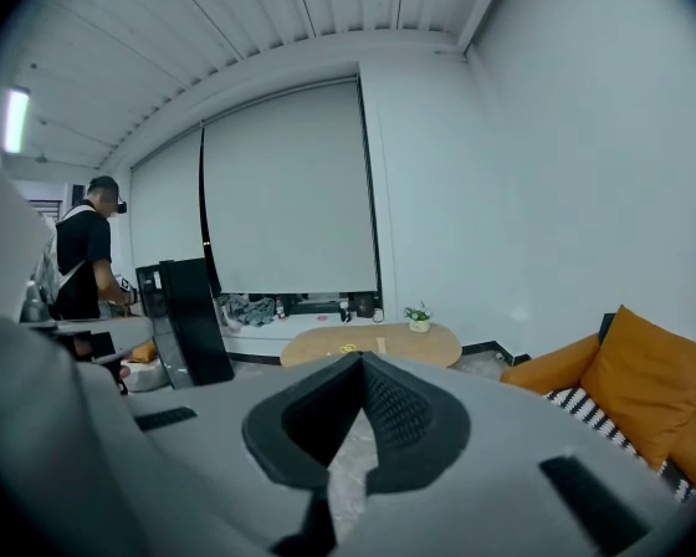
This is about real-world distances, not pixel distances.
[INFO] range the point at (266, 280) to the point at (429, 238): 1.48 m
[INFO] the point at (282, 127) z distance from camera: 1.40 m
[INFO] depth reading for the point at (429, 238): 1.26 m
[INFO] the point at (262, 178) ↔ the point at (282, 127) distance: 0.52 m
